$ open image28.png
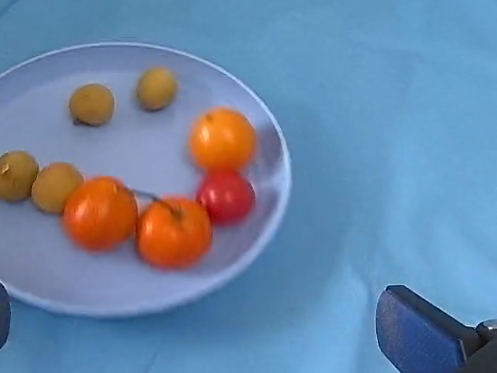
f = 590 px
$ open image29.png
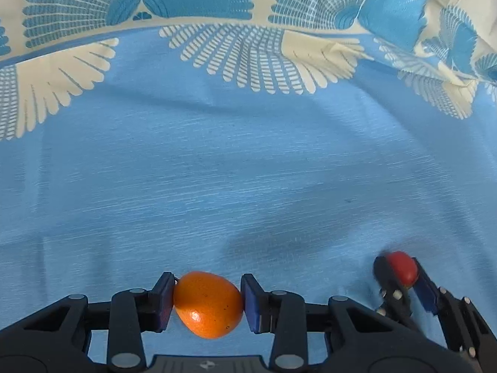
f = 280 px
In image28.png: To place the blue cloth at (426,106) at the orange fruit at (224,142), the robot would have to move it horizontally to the left in the image.
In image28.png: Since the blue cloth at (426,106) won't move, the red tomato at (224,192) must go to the right in the image to meet it.
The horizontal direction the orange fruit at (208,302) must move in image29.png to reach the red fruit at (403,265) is right.
